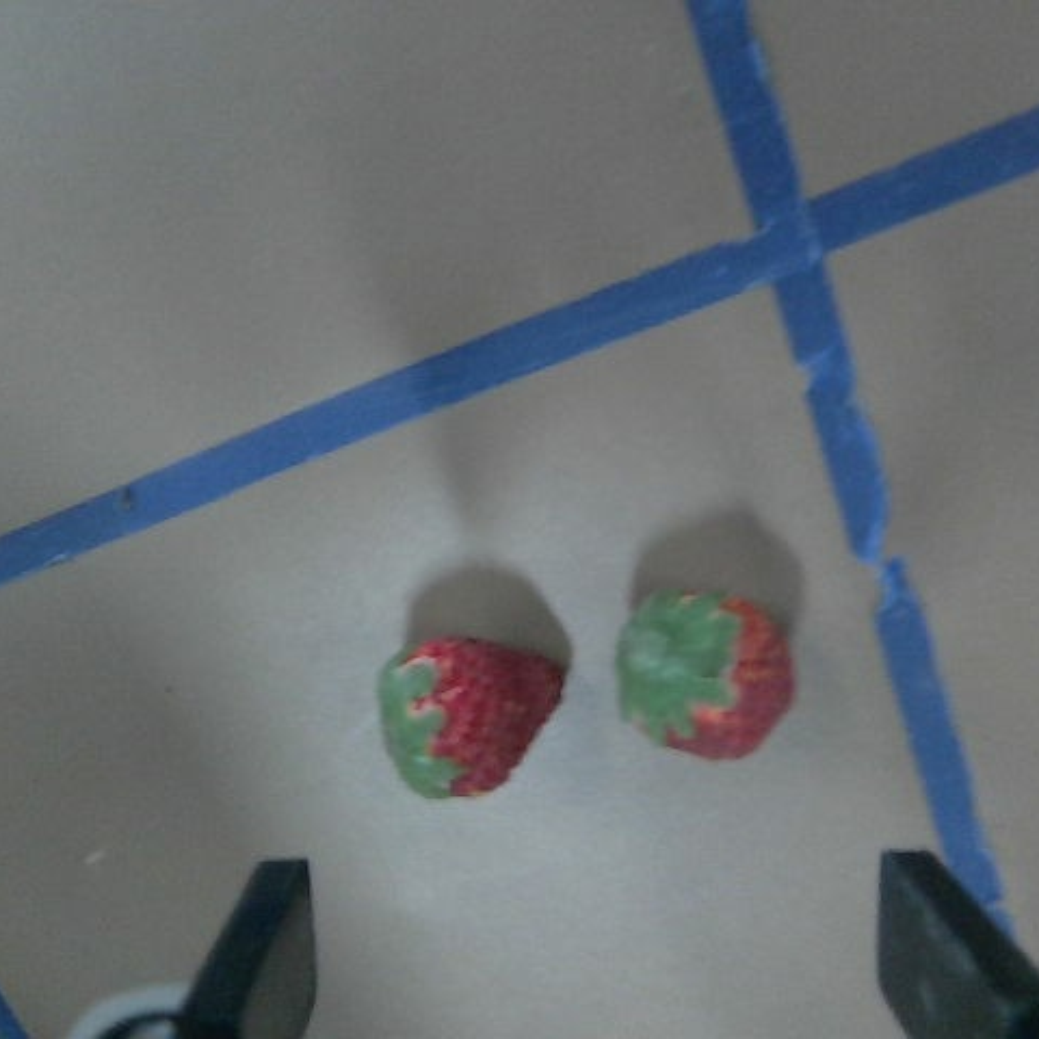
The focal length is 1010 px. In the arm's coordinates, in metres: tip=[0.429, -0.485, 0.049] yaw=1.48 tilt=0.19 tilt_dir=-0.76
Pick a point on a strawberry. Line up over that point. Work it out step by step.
Strawberry: at (464, 702)
Where the gripper would land: (602, 739)
Offset right in the picture ≈ -0.024 m
Offset up in the picture ≈ 0.019 m
Picture right, in the arm's axes = (cos(yaw), sin(yaw)) = (cos(1.48), sin(1.48)) = (0.091, 0.996)
Picture up, in the arm's axes = (-sin(yaw), cos(yaw)) = (-0.996, 0.091)
Move = offset right × picture right + offset up × picture up = -0.024 × (0.091, 0.996) + 0.019 × (-0.996, 0.091) = (-0.021, -0.022) m
Target = tip + move = (0.429, -0.485) + (-0.021, -0.022) = (0.408, -0.507) m
Distance to move = √((-0.021)² + (-0.022)²) = 0.030 m
Lined up already (within 0.02 m)? 0.030 ≥ 0.02, so no
